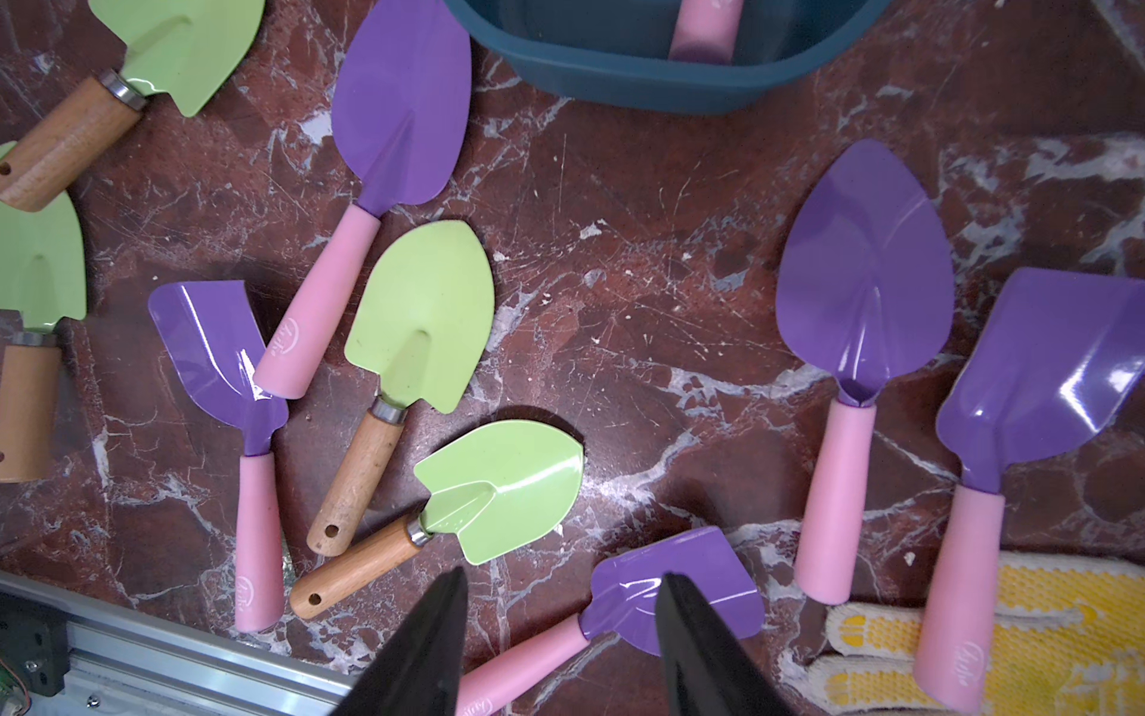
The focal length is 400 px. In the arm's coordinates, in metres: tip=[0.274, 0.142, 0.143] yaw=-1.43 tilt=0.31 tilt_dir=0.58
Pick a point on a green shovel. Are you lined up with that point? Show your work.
Green shovel: pixel (503, 478)
Spot straight below the gripper: (595, 409)
Offset right in the picture ≈ -0.054 m
Offset up in the picture ≈ -0.042 m
Picture right, in the arm's axes = (cos(yaw), sin(yaw)) = (cos(-1.43), sin(-1.43)) = (0.140, -0.990)
Picture up, in the arm's axes = (-sin(yaw), cos(yaw)) = (0.990, 0.140)
Move = offset right × picture right + offset up × picture up = -0.054 × (0.140, -0.990) + (-0.042) × (0.990, 0.140) = (-0.049, 0.048) m
New position = tip + move = (0.274, 0.142) + (-0.049, 0.048) = (0.225, 0.190) m
Distance to move = √((-0.049)² + 0.048²) = 0.069 m
Lined up (within 0.02 m)? 0.069 ≥ 0.02, so no
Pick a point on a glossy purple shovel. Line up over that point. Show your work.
Glossy purple shovel: pixel (200, 311)
Spot straight below the gripper: (595, 409)
Offset right in the picture ≈ -0.222 m
Offset up in the picture ≈ 0.050 m
Picture right, in the arm's axes = (cos(yaw), sin(yaw)) = (cos(-1.43), sin(-1.43)) = (0.140, -0.990)
Picture up, in the arm's axes = (-sin(yaw), cos(yaw)) = (0.990, 0.140)
Move = offset right × picture right + offset up × picture up = -0.222 × (0.140, -0.990) + 0.050 × (0.990, 0.140) = (0.018, 0.227) m
New position = tip + move = (0.274, 0.142) + (0.018, 0.227) = (0.292, 0.369) m
Distance to move = √(0.018² + 0.227²) = 0.228 m
Lined up before moving (within 0.02 m)? 0.228 ≥ 0.02, so no
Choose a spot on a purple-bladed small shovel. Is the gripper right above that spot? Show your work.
Purple-bladed small shovel: pixel (399, 113)
Spot straight below the gripper: (595, 409)
Offset right in the picture ≈ -0.104 m
Offset up in the picture ≈ 0.146 m
Picture right, in the arm's axes = (cos(yaw), sin(yaw)) = (cos(-1.43), sin(-1.43)) = (0.140, -0.990)
Picture up, in the arm's axes = (-sin(yaw), cos(yaw)) = (0.990, 0.140)
Move = offset right × picture right + offset up × picture up = -0.104 × (0.140, -0.990) + 0.146 × (0.990, 0.140) = (0.130, 0.123) m
New position = tip + move = (0.274, 0.142) + (0.130, 0.123) = (0.404, 0.265) m
Distance to move = √(0.130² + 0.123²) = 0.179 m
Lined up (within 0.02 m)? 0.179 ≥ 0.02, so no
